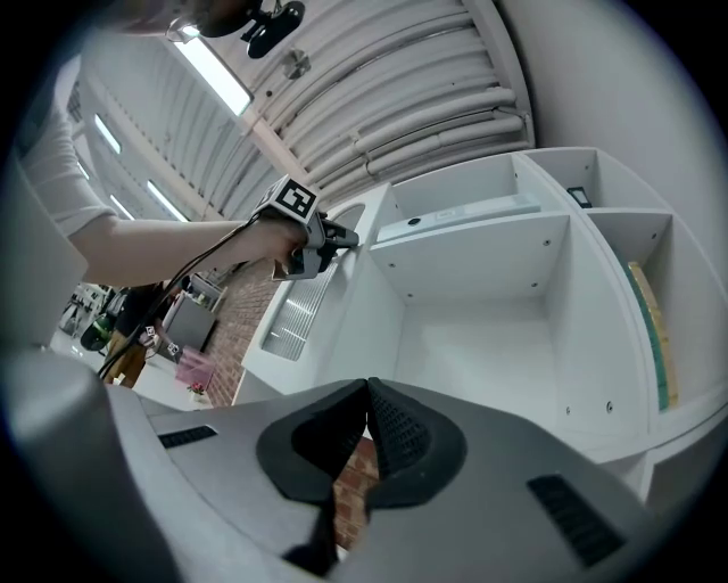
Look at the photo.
Hey, which is nearer the camera, the surface at [279, 288] or the surface at [332, 247]? Use a full sentence.
Of the surface at [279, 288] and the surface at [332, 247], the shallower in depth is the surface at [332, 247].
Nearer to camera: the surface at [428, 306], or the surface at [505, 323]? Use a full sentence.
Measured from the camera, the closer of the surface at [428, 306] and the surface at [505, 323] is the surface at [505, 323].
What distance is the surface at [493, 396] from the camera at? Use a full sentence.
Along the camera's viewing axis, the surface at [493, 396] is 297 mm out.
Distance between the surface at [331, 145] and the surface at [523, 294] please
Use a full sentence.
Going straight from the surface at [331, 145] to the surface at [523, 294] covers 1798 mm.
From the camera's viewpoint, is the surface at [523, 294] closer in than the surface at [331, 145]?
yes
In three-dimensional space, how far apart are the surface at [279, 288] and the surface at [493, 396]? Use a full sentence.
The straight-line distance between the surface at [279, 288] and the surface at [493, 396] is 641 mm.
